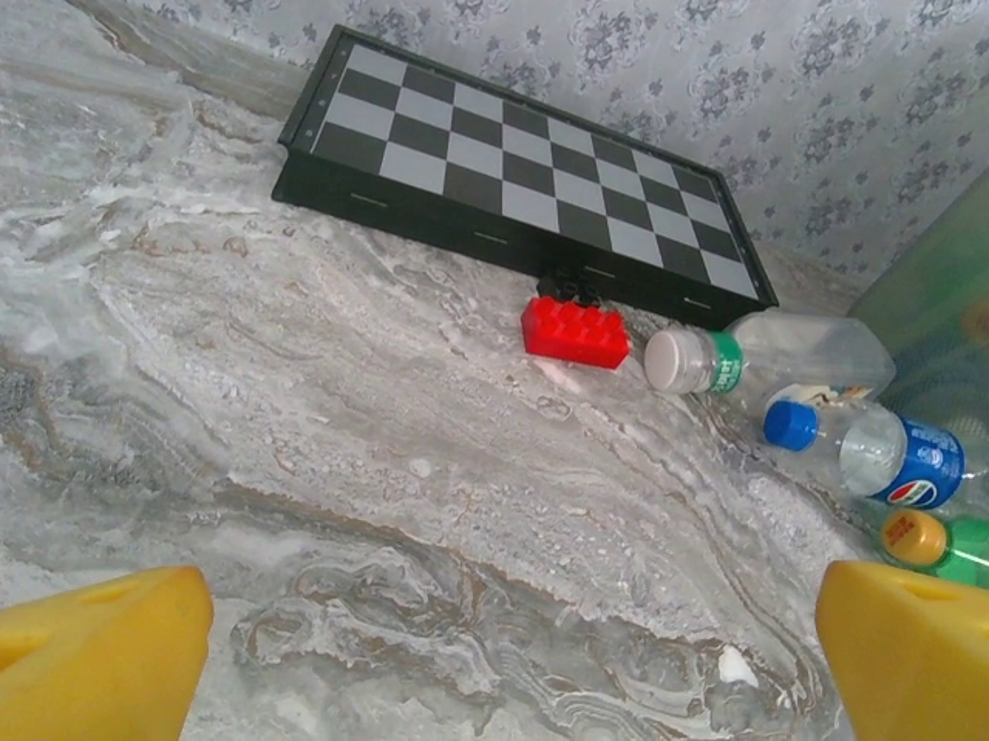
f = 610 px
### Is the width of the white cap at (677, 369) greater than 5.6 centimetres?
No

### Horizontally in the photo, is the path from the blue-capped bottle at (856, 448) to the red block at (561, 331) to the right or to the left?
Left

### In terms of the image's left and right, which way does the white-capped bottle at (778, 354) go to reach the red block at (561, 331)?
Left

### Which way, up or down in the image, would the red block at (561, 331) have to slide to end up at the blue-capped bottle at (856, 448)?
Down

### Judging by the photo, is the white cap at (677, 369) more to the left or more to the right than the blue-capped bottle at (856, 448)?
Left

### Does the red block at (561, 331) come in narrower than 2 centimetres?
No

